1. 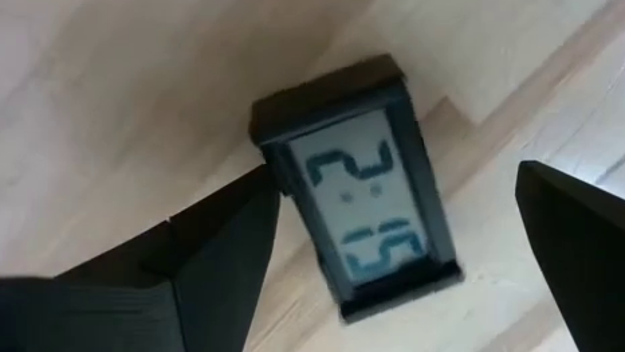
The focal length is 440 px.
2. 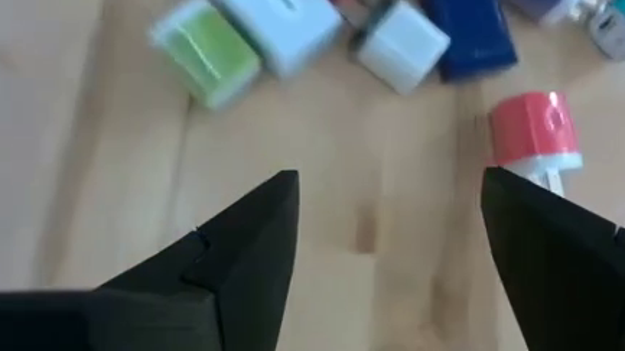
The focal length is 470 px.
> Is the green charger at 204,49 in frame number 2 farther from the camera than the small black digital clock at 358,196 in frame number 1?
Yes.
